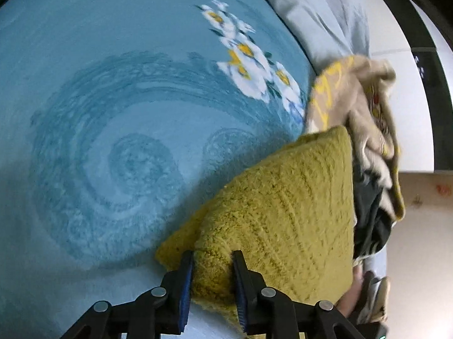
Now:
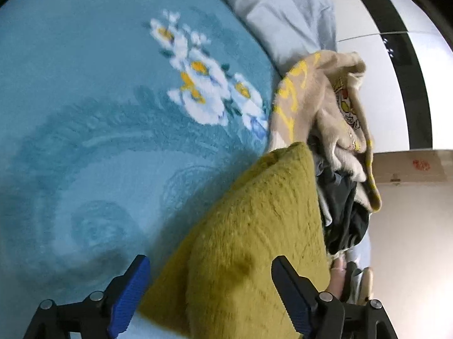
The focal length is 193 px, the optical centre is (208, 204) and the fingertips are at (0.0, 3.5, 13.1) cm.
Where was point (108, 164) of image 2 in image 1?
[158, 106]
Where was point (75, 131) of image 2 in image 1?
[131, 73]
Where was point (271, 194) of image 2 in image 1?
[303, 164]
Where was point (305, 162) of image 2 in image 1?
[344, 145]
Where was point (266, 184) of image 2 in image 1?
[299, 154]
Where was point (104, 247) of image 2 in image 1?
[140, 182]
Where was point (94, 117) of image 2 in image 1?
[150, 66]
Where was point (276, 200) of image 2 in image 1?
[308, 171]
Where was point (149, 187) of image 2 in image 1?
[194, 136]
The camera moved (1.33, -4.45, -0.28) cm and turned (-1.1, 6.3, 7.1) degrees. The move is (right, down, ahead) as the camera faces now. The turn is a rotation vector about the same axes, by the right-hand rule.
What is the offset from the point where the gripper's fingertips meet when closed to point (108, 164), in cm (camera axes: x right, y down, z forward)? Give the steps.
In image 1: (158, 106)
Lens distortion: too large to triangulate
Depth by eye ≈ 13.4 cm
Right of the camera ≈ -7.8 cm
Down from the camera ≈ -3.2 cm
Offset = (right, down, depth) − fingertips = (-7.8, -3.2, 13.4) − (0.0, 3.5, 13.1) = (-7.8, -6.7, 0.3) cm
Would closing now pinch that exact spot? no
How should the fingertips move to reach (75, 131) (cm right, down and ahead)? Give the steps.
In image 1: (131, 73)
Lens distortion: too large to triangulate
Depth by eye ≈ 11.6 cm
Right of the camera ≈ -10.3 cm
Down from the camera ≈ -5.7 cm
Offset = (right, down, depth) − fingertips = (-10.3, -5.7, 11.6) − (0.0, 3.5, 13.1) = (-10.3, -9.2, -1.5) cm
Would closing now pinch that exact spot? no
